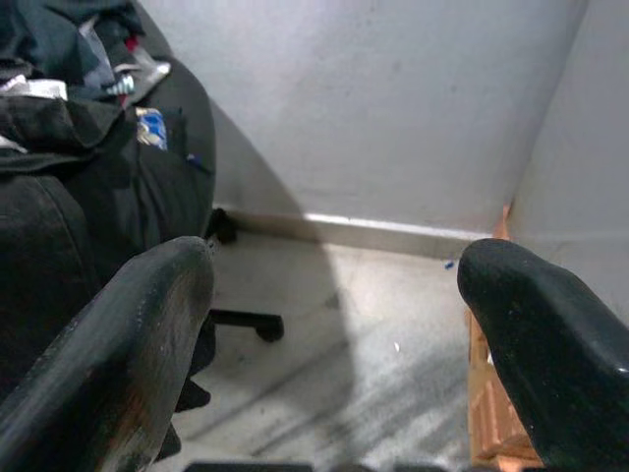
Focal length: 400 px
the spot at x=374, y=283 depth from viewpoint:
90 centimeters
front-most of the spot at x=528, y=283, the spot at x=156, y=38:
The spot at x=528, y=283
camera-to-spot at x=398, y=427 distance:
72 centimeters
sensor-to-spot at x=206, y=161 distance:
53 centimeters
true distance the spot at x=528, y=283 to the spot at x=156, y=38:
75 centimeters
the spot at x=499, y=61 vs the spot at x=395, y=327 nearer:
The spot at x=499, y=61
